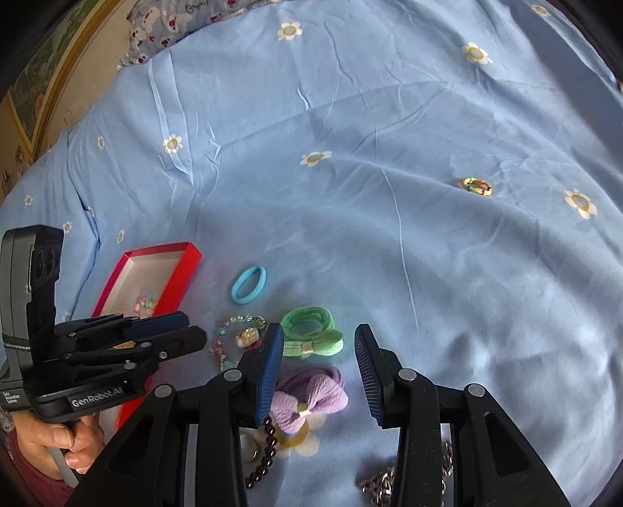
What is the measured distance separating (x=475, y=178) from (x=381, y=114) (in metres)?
0.178

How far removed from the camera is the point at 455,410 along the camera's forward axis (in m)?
0.061

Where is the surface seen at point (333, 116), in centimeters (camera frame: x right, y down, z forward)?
(2.6, -23.0, 31.1)

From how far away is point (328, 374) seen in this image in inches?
5.34

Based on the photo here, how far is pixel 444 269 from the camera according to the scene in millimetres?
140

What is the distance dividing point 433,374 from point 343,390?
2.14 inches

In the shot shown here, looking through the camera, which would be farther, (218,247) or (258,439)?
(218,247)

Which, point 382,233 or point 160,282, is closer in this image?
point 382,233

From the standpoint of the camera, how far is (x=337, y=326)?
0.158m

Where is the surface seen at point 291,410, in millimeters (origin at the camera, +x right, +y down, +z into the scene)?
(-15, 83, 121)

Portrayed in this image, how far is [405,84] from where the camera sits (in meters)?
0.263

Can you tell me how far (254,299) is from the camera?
20.2 centimetres

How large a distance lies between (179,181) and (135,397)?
45.9 cm

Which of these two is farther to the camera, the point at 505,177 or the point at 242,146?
the point at 242,146

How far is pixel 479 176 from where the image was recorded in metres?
0.185

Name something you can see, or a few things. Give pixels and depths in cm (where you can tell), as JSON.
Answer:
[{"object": "small gold ring", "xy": [477, 185]}, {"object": "purple bow", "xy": [311, 401], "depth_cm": 11.8}, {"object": "patterned pillow", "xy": [187, 19]}]

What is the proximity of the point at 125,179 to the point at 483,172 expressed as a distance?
732 mm

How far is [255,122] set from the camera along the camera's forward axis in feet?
1.185
